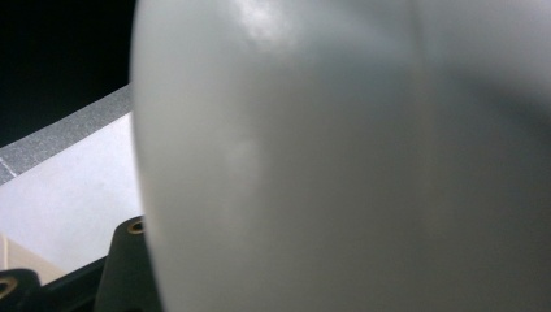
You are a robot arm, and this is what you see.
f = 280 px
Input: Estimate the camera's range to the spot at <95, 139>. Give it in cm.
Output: 38.7
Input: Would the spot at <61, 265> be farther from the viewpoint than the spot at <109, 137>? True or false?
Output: false
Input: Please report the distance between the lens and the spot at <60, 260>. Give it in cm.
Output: 28.2
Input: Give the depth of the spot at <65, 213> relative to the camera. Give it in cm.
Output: 31.5
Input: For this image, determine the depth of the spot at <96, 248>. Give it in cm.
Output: 29.1
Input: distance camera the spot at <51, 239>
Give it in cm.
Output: 29.6
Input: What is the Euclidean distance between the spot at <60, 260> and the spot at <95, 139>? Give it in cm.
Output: 16.8
